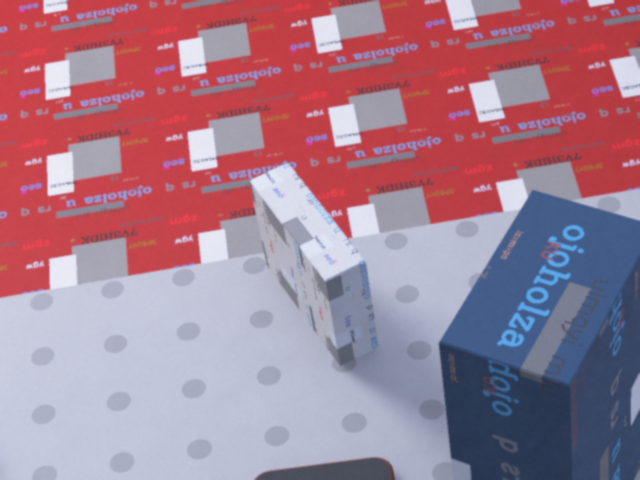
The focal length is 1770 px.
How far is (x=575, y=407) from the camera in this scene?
2.497ft

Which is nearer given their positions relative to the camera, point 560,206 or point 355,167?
point 560,206

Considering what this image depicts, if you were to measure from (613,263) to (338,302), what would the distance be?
7.93 inches

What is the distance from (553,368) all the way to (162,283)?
0.349 m

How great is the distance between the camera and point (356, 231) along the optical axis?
2294mm

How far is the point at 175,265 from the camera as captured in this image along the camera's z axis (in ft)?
7.514

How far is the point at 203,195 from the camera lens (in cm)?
237.2

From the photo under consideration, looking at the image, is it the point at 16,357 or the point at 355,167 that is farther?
the point at 355,167

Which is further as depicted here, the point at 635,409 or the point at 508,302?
the point at 635,409

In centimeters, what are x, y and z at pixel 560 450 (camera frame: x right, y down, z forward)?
(10.6, 9.3, 78.0)

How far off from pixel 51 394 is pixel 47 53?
168.0 cm

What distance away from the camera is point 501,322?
0.771m

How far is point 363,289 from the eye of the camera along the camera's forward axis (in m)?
0.950

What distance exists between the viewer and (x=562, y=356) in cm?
75.4

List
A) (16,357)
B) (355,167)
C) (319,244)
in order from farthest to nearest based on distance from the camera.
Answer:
1. (355,167)
2. (16,357)
3. (319,244)

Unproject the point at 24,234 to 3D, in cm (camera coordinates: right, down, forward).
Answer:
(-39.3, -0.7, 236.2)

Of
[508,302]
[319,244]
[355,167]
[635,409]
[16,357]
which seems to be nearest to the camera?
[508,302]

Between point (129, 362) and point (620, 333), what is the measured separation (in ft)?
1.050

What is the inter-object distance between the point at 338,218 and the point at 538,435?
1539 millimetres

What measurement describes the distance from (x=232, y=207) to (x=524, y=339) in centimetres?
160.3

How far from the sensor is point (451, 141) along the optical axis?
7.832 feet

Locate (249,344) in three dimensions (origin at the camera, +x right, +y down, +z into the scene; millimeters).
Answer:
(-40, 59, 1001)

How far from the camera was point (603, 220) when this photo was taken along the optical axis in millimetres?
805
